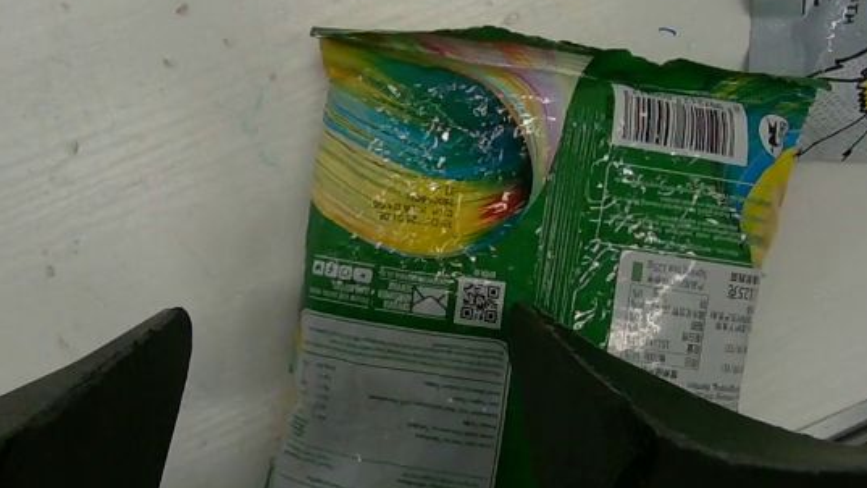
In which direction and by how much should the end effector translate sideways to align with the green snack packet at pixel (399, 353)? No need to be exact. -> It's 1 centimeter right.
